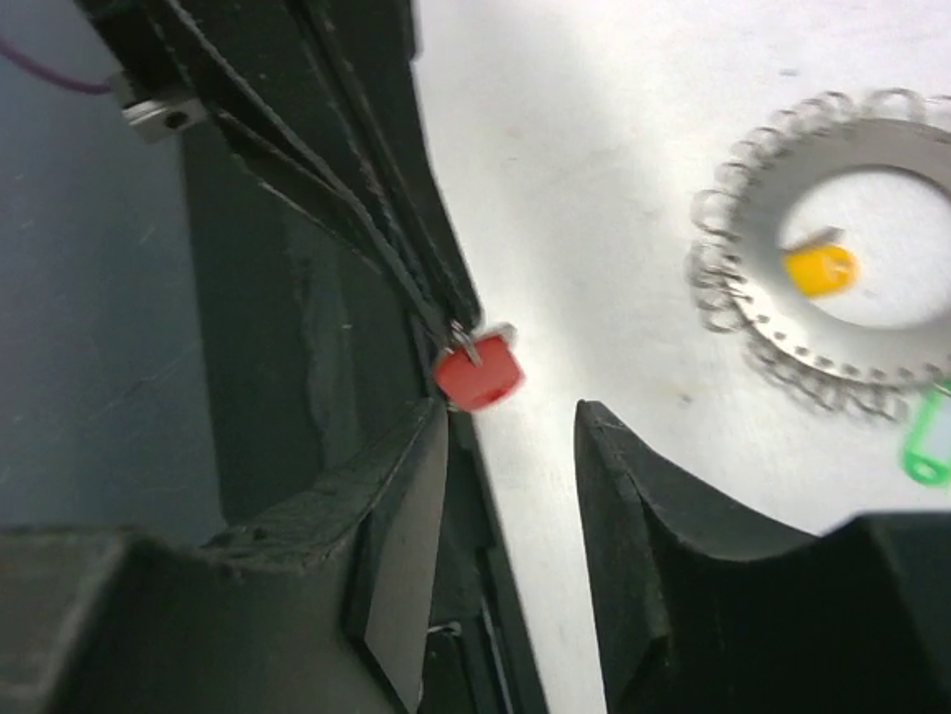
For the fingertips to be even with the green tag at (941, 434), the arm must advance 2.7in.
The gap between the jaw tips and the yellow tag at (819, 267) is about 9.0in.
Relative to the jaws, the side-to-side position of the green tag at (941, 434) is 7.5in right.
